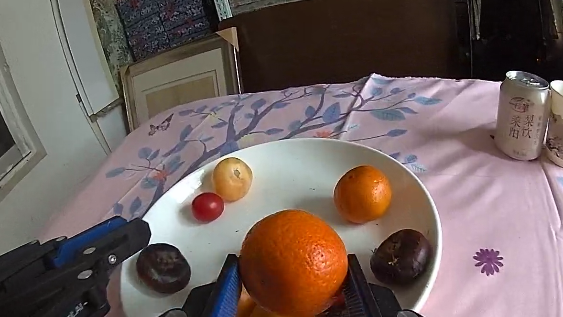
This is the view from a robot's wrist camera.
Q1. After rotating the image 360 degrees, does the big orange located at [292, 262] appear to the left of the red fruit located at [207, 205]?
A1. no

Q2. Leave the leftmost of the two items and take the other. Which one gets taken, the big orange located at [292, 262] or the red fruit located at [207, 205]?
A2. the big orange

